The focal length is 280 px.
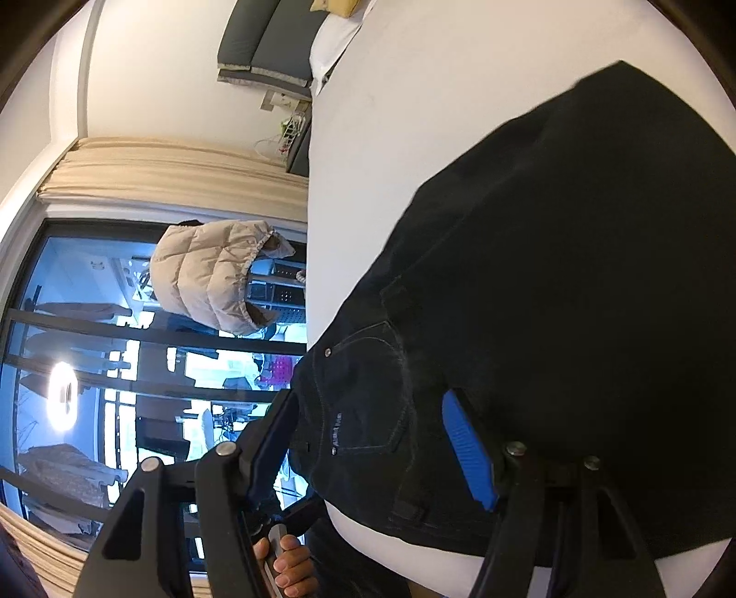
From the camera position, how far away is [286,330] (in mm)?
1976

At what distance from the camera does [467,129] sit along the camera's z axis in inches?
7.19

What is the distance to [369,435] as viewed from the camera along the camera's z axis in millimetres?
232

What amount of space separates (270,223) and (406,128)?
4.970ft

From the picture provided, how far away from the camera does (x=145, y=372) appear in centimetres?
170.6

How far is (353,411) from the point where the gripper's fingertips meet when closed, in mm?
148

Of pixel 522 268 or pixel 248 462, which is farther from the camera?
pixel 522 268

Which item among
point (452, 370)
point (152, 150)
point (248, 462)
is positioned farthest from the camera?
point (152, 150)

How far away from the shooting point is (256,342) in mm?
1547

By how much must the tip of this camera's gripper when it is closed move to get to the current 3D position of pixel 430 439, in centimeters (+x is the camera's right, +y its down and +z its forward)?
(3.8, 4.1, 3.4)

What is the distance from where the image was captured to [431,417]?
0.17 meters

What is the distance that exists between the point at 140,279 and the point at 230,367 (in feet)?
3.99

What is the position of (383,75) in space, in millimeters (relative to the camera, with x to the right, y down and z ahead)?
(27, -427, 363)

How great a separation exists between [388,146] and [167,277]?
118.1 centimetres

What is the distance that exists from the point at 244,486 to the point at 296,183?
1954 millimetres

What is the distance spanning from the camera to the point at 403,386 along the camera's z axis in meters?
0.20

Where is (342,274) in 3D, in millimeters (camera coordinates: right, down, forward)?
(-35, -57, 383)

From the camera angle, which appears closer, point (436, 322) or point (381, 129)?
point (436, 322)

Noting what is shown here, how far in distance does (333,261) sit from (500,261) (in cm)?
32.0

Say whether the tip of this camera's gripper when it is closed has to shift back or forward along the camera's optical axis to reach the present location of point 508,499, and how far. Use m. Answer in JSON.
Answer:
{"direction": "back", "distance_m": 0.071}

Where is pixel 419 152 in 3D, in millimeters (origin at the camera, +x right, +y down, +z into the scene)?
(52, -165, 246)

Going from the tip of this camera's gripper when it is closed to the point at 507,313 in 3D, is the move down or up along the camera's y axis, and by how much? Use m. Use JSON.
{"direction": "up", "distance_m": 0.038}

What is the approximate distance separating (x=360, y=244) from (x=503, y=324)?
0.24 m

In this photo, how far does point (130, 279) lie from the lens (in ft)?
5.49

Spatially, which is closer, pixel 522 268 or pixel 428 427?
pixel 522 268

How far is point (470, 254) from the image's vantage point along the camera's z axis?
0.495 feet

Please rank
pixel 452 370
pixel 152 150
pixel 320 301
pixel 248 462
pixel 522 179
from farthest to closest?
1. pixel 152 150
2. pixel 320 301
3. pixel 452 370
4. pixel 522 179
5. pixel 248 462
